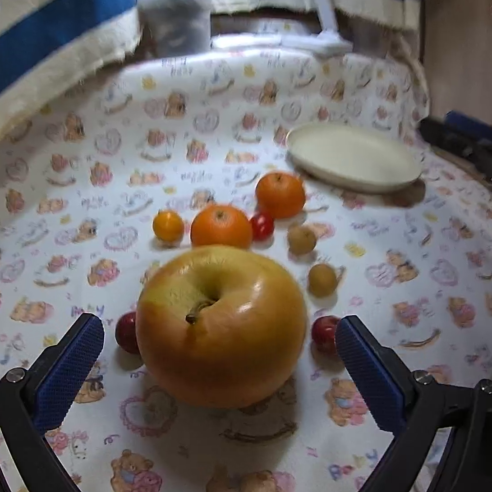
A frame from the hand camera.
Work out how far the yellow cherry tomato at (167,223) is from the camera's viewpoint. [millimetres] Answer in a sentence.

The distance between the lens and the yellow cherry tomato at (167,223) is 240 mm.

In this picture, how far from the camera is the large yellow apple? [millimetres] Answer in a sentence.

The large yellow apple appears at a camera distance of 105 mm.

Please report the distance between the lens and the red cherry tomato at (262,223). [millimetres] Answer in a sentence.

The depth of the red cherry tomato at (262,223) is 237 mm.

